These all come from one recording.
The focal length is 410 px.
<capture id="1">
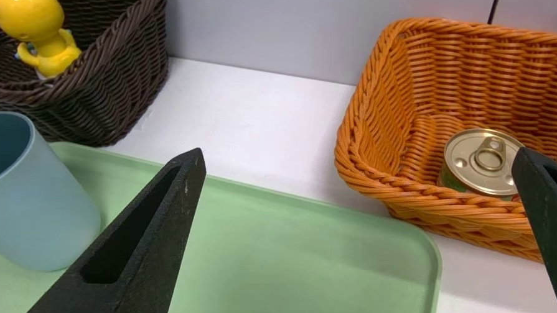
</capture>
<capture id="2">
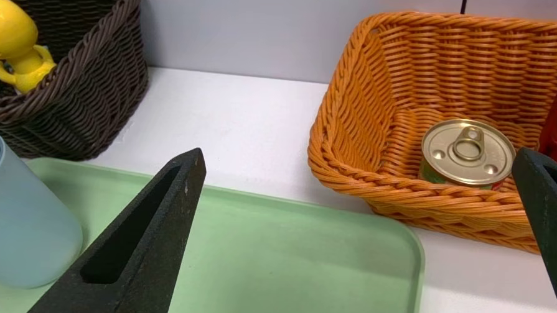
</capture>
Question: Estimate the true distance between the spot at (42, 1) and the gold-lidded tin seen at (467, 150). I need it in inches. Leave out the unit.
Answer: 18.1

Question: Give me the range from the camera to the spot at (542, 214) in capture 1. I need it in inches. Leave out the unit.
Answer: 3.9

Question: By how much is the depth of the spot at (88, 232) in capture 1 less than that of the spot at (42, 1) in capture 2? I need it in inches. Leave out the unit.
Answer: 6.0

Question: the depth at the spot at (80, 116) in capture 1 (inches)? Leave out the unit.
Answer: 14.2

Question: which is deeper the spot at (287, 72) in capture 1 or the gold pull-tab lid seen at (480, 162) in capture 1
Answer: spot at (287, 72) in capture 1

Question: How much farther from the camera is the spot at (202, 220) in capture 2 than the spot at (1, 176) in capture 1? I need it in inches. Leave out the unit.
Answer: 3.5

